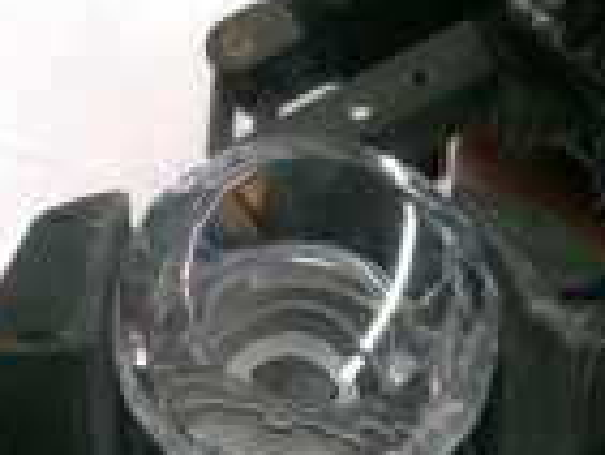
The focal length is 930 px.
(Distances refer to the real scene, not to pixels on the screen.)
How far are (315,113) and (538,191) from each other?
4.0 centimetres

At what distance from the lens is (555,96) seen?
147 millimetres

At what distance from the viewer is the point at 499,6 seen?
146mm

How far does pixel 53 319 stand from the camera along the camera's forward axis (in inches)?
3.12

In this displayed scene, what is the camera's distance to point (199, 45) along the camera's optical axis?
0.33m

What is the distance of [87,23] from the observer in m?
0.33

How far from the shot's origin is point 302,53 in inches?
5.92

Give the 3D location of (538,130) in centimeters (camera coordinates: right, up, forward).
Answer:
(3.6, 1.4, 14.9)

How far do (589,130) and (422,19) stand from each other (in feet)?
0.10

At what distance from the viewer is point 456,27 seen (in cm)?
14.9

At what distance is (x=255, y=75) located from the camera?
15.0 centimetres

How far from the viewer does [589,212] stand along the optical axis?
0.510ft

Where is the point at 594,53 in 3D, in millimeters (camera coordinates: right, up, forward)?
(41, 24, 139)

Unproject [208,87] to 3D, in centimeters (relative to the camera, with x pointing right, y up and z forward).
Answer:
(-3.1, 4.5, 31.0)
